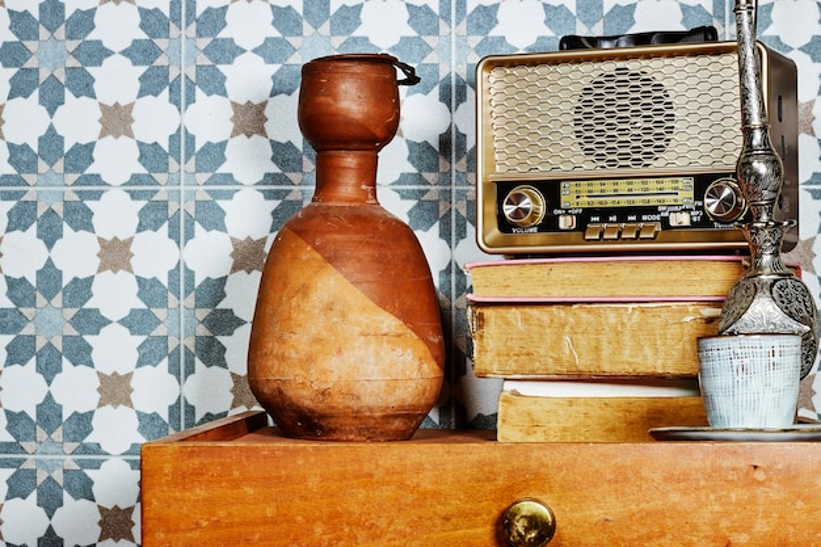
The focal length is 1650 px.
Q: The white ceramic cup width? Tell me briefly.
A: 6.6 centimetres wide.
Q: Looking at this picture, how long is the vintage radio? Tell me briefly.
A: close to 23.2 centimetres
Q: Width of the brown terracotta vessel please. Tell me briefly.
A: Something like 11.9 centimetres.
